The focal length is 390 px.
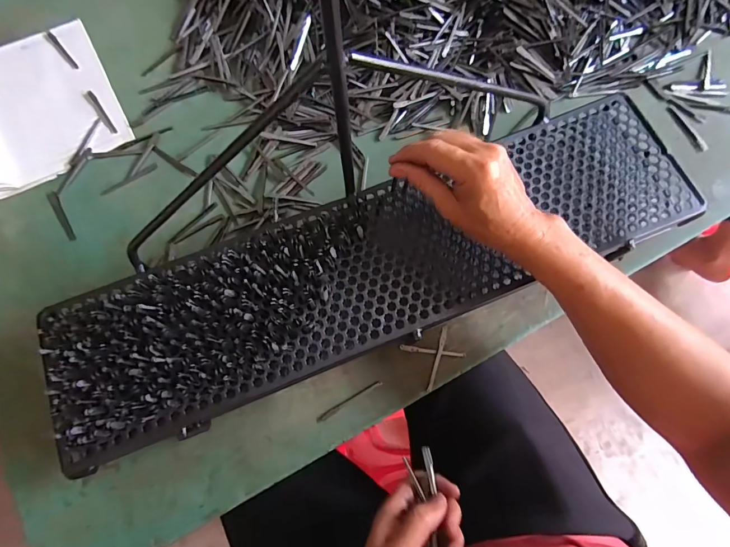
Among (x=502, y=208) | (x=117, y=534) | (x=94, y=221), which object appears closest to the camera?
(x=502, y=208)

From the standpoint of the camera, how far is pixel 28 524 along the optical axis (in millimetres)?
355

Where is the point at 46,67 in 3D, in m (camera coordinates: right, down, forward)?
(-0.393, -0.255, 0.479)

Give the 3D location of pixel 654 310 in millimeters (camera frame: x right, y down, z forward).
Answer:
(221, 28, 296)

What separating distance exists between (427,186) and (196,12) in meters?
0.417

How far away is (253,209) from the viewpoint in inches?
17.05

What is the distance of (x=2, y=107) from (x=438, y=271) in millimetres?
535

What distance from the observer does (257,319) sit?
338mm

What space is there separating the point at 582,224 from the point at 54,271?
21.59 inches

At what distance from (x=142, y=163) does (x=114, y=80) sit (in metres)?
0.125

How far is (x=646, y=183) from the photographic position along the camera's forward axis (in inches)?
14.60

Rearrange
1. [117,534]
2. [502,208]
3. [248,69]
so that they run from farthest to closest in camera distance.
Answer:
[248,69], [117,534], [502,208]

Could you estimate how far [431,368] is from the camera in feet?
1.284

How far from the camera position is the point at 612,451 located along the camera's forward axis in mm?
938

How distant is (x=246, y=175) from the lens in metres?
0.449

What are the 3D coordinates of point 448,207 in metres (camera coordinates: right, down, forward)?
(0.066, -0.052, 0.307)

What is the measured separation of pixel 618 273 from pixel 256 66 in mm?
456

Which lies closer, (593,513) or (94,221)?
(593,513)

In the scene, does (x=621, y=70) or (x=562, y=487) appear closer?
(x=562, y=487)

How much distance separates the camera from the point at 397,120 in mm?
462

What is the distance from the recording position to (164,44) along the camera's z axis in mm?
492

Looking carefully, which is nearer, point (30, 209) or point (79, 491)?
point (79, 491)

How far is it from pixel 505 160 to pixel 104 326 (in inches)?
13.66
